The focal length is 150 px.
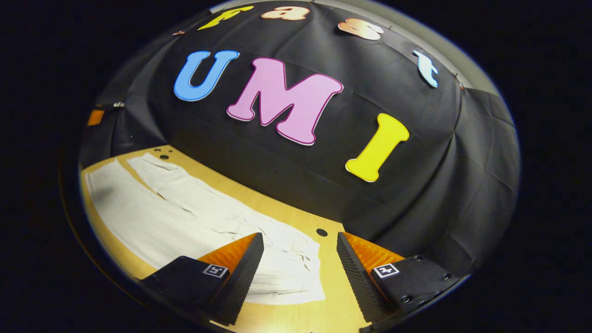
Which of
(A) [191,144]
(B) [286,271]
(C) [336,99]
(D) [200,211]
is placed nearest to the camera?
(B) [286,271]

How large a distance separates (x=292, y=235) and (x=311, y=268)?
155 millimetres

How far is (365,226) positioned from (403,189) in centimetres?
29.5

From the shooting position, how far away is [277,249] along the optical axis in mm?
362

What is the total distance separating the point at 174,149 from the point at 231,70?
0.53 m

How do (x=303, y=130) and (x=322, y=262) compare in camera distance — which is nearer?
(x=322, y=262)

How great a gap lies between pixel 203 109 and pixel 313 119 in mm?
458

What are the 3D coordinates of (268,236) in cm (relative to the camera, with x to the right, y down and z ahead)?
(-8.7, 22.9, 40.4)

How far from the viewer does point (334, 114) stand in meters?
0.47

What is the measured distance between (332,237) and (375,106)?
2.012 ft

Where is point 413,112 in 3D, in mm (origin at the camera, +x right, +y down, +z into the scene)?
(494, -279, 438)

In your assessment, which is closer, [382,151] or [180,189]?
[180,189]

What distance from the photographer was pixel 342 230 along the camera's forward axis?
631 mm

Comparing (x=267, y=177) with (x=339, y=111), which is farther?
(x=267, y=177)

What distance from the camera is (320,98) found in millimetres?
452

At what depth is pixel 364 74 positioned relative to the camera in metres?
0.40

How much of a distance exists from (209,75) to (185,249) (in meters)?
0.69

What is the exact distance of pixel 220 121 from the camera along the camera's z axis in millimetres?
503

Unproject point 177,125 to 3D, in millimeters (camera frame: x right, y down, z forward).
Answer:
(-587, -250, 518)

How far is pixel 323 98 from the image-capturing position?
45.2 cm

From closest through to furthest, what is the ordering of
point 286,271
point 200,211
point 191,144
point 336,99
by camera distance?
1. point 286,271
2. point 200,211
3. point 336,99
4. point 191,144

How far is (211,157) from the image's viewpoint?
0.58 metres

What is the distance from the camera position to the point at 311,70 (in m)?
0.41
